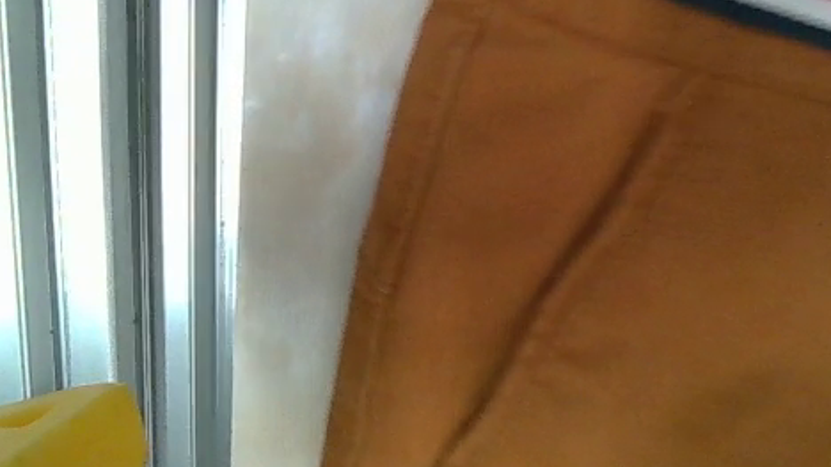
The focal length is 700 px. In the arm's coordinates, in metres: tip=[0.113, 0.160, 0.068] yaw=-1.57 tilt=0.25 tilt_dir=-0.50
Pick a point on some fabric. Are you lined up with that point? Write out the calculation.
Fabric: at (636, 155)
Going straight down, the gripper lands at: (456, 259)
Error right in the picture ~ 0.039 m
Error up in the picture ~ 0.023 m
Picture right, in the arm's axes = (cos(yaw), sin(yaw)) = (cos(-1.57), sin(-1.57)) = (0.001, -1.000)
Picture up, in the arm's axes = (-sin(yaw), cos(yaw)) = (1.000, 0.001)
Move = error right * picture right + error up * picture up = 0.039 * (0.001, -1.000) + 0.023 * (1.000, 0.001) = (0.023, -0.039) m
Target = tip + move = (0.113, 0.160) + (0.023, -0.039) = (0.136, 0.121) m
Length of the move = sqrt(0.023**2 + (-0.039)**2) = 0.045 m
Lined up (within 0.02 m)? 0.045 >= 0.02, so no
